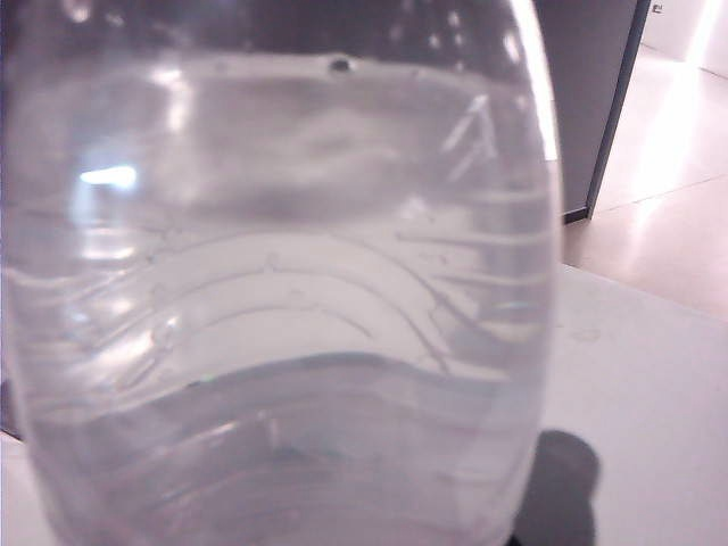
Between pixel (607, 421) and pixel (542, 33), the more distant from the lens is pixel (542, 33).
Relative to the camera, pixel (582, 170) sits at a depth of 2.01 meters.
Looking through the camera, pixel (664, 134) is about 3.07 meters away.
The estimated depth of pixel (636, 414) from the camera is 0.26 meters.
Pixel (615, 101) sits 1.90 meters from the camera.
The scene depth at pixel (587, 320) is 0.33 meters.
The vector from pixel (607, 421) to pixel (582, 170) has a length of 1.94 meters.
Going straight from pixel (615, 101) to pixel (636, 414) covers 1.94 meters.
